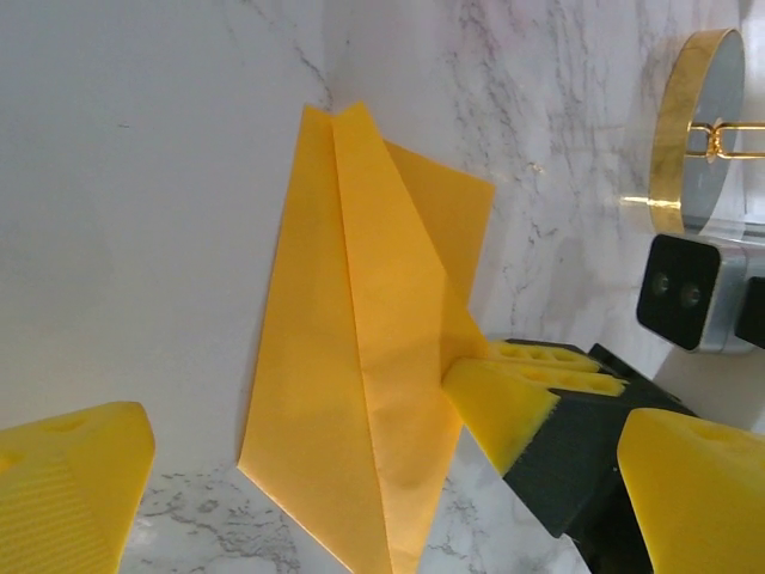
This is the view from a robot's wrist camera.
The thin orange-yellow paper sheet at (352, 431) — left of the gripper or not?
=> yes
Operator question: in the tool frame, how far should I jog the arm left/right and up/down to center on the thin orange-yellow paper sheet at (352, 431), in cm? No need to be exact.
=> left 1 cm; down 5 cm
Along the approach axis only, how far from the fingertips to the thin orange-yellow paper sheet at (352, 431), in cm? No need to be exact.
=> around 5 cm
